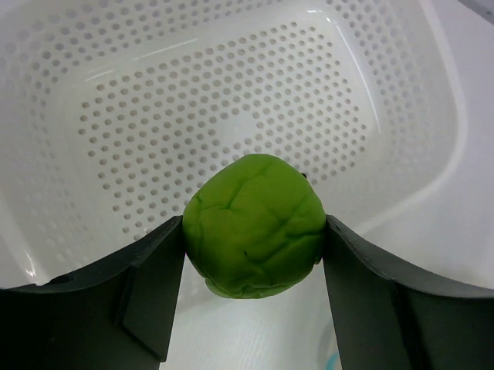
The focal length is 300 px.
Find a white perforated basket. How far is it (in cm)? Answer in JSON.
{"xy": [133, 98], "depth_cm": 27.7}
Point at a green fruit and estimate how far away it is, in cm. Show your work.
Position in the image: (255, 223)
Edges: (196, 268), (313, 191)
Size in the image = sqrt((313 - 196)^2 + (268 - 191)^2) = 140 px
Physical size: about 5.9 cm
Distance from the camera = focal length * physical size / size in the image = 300 * 5.9 / 140 = 12.6 cm
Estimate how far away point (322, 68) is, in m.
0.318
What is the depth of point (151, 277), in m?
0.098
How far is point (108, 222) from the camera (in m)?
0.268
